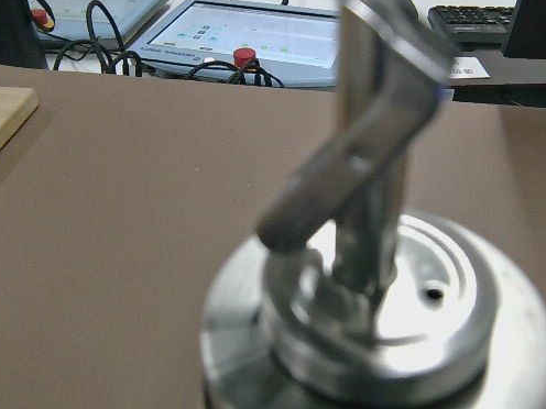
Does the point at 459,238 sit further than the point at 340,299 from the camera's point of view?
Yes

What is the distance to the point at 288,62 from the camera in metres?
0.658

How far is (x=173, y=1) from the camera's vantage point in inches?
34.54

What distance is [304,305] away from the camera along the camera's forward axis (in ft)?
0.654

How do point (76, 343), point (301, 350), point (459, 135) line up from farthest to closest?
1. point (459, 135)
2. point (76, 343)
3. point (301, 350)

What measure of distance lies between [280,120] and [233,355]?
0.259 metres

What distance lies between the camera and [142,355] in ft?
0.897

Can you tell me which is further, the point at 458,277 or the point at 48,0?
the point at 48,0

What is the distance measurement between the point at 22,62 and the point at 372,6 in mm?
626

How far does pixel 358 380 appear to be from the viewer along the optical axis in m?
0.180

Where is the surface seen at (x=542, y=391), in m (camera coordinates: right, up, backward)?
(0.106, -0.074, -0.198)

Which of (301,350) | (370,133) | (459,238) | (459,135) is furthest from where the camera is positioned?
(459,135)

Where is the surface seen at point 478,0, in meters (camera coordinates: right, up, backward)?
(0.367, 0.366, -0.877)

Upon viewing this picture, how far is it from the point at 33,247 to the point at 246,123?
18.6 centimetres

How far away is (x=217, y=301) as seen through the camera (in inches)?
9.07

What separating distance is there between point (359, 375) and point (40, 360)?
17.8cm

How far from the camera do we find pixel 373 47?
13.6cm

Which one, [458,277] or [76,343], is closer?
[458,277]

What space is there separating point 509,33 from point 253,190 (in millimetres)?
278

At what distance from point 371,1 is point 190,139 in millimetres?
293

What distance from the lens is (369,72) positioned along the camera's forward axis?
140 mm

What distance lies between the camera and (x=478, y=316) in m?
0.191

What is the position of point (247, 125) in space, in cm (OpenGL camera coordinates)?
(-2.2, 6.6, -42.4)
